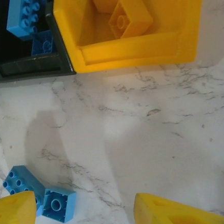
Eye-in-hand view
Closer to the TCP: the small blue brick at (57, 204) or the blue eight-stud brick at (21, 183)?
The small blue brick is nearer.
